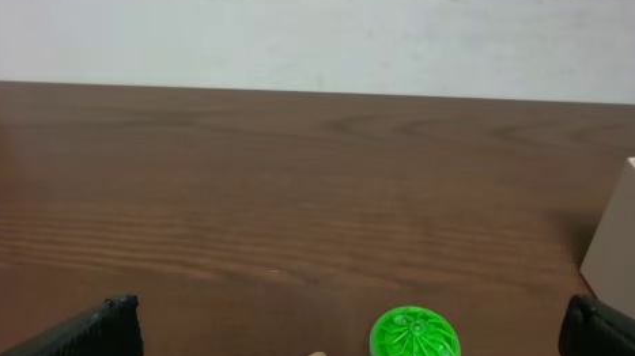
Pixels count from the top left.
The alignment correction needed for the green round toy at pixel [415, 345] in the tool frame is 4.0 centimeters to the right and 12.6 centimeters down.
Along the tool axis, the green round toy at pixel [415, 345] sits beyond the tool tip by 10.3 centimeters.
